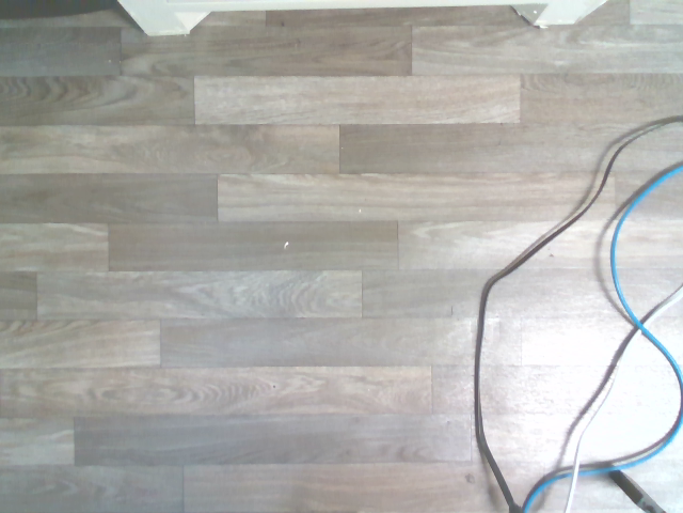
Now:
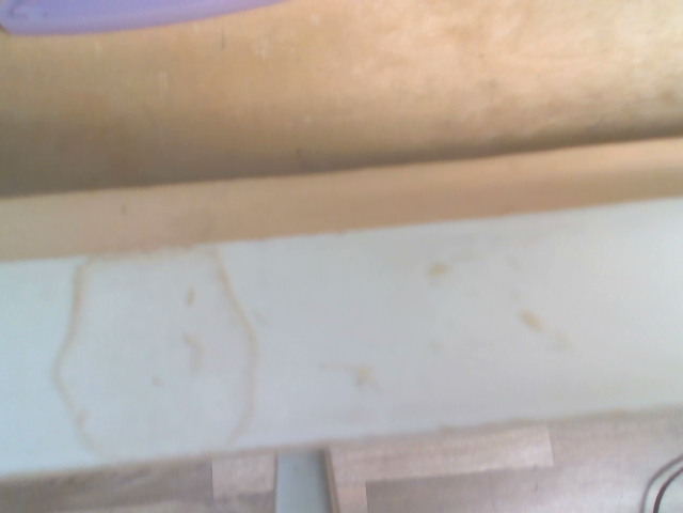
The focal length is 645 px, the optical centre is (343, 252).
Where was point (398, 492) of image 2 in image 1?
[370, 133]
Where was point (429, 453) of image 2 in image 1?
[403, 101]
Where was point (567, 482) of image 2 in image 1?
[529, 136]
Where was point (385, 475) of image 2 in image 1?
[360, 118]
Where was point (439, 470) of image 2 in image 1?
[410, 117]
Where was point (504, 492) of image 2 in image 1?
[468, 140]
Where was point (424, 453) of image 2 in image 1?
[398, 101]
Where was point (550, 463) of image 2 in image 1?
[515, 118]
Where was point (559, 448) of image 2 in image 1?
[527, 105]
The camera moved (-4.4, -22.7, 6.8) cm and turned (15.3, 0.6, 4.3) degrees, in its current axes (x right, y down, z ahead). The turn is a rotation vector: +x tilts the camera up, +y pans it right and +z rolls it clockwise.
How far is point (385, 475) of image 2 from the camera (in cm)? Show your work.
Match in image 1: (360, 118)
Lens distortion: small
With the camera's turn undone = (360, 118) rotated by (-15.3, -0.6, -4.3) degrees = (349, 291)
Disparity in y = 291 - 475 = -184 px
Pixels from centre = 291 - 252 = 39 px
Depth = (focal length * move down - pixels from centre * move ahead) / disparity = (645 * (-22.7) - 39 * 6.8) / (-184) = (-14641.5 - 265.2) / (-184) = -14906.7 / (-184) = 81.0 cm
